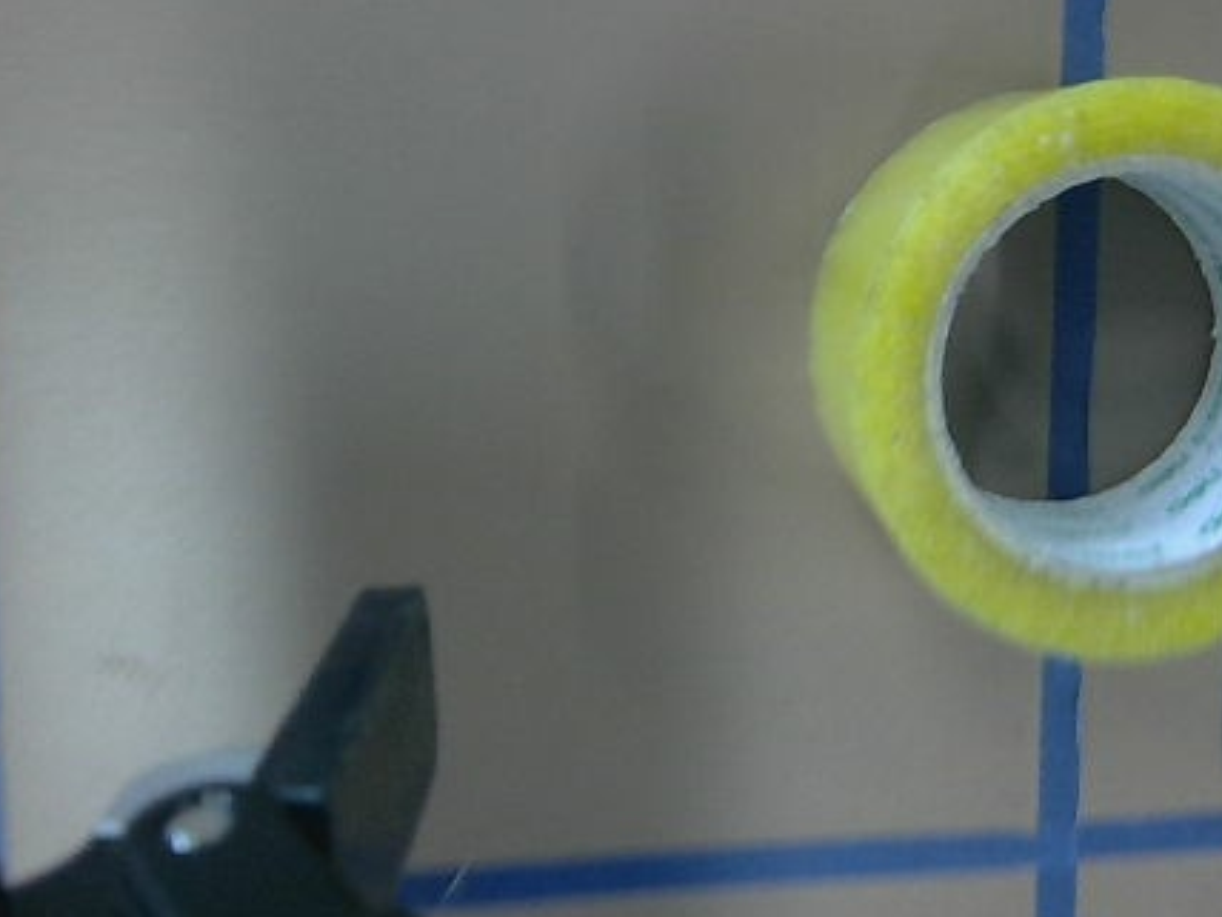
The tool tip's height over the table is 0.135 metres.
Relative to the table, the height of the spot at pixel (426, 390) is 0.000 metres.
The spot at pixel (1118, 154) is 0.048 metres above the table.
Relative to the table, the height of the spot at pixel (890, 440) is 0.049 metres.
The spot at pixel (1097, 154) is 0.048 metres above the table.
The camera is 0.288 metres above the table.
